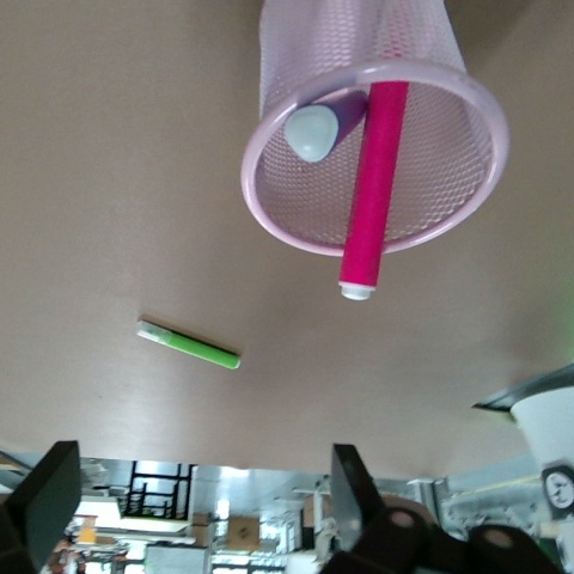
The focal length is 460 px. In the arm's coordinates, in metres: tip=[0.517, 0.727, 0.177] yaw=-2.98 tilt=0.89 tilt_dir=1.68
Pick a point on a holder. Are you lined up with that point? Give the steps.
Holder: pixel (441, 162)
Spot straight below the gripper: (239, 126)
Error right in the image ≈ 0.083 m
Error up in the image ≈ 0.046 m (as if seen from straight overhead; perspective puts the point's pixel below the landing spot)
Image right, in the arm's axes = (cos(yaw), sin(yaw)) = (cos(-2.98), sin(-2.98)) = (-0.987, -0.161)
Image up, in the arm's axes = (-sin(yaw), cos(yaw)) = (0.161, -0.987)
Move = error right × image right + error up × image up = 0.083 × (-0.987, -0.161) + 0.046 × (0.161, -0.987) = (-0.075, -0.059) m
Target = tip + move = (0.517, 0.727) + (-0.075, -0.059) = (0.442, 0.668) m
Length of the move = √((-0.075)² + (-0.059)²) = 0.095 m
Lined up (within 0.02 m)? 0.095 ≥ 0.02, so no
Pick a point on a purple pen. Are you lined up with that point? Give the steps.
Purple pen: pixel (328, 124)
Spot straight below the gripper: (239, 126)
Error right in the image ≈ 0.032 m
Error up in the image ≈ 0.083 m
Image right, in the arm's axes = (cos(yaw), sin(yaw)) = (cos(-2.98), sin(-2.98)) = (-0.987, -0.161)
Image up, in the arm's axes = (-sin(yaw), cos(yaw)) = (0.161, -0.987)
Move = error right × image right + error up × image up = 0.032 × (-0.987, -0.161) + 0.083 × (0.161, -0.987) = (-0.018, -0.087) m
Target = tip + move = (0.517, 0.727) + (-0.018, -0.087) = (0.499, 0.640) m
Length of the move = √((-0.018)² + (-0.087)²) = 0.089 m
Lined up (within 0.02 m)? 0.089 ≥ 0.02, so no
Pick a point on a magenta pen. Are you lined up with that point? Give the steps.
Magenta pen: pixel (372, 179)
Spot straight below the gripper: (239, 126)
Error right in the image ≈ 0.051 m
Error up in the image ≈ 0.058 m (as if seen from straight overhead; perspective puts the point's pixel below the landing spot)
Image right, in the arm's axes = (cos(yaw), sin(yaw)) = (cos(-2.98), sin(-2.98)) = (-0.987, -0.161)
Image up, in the arm's axes = (-sin(yaw), cos(yaw)) = (0.161, -0.987)
Move = error right × image right + error up × image up = 0.051 × (-0.987, -0.161) + 0.058 × (0.161, -0.987) = (-0.041, -0.065) m
Target = tip + move = (0.517, 0.727) + (-0.041, -0.065) = (0.476, 0.662) m
Length of the move = √((-0.041)² + (-0.065)²) = 0.077 m
Lined up (within 0.02 m)? 0.077 ≥ 0.02, so no
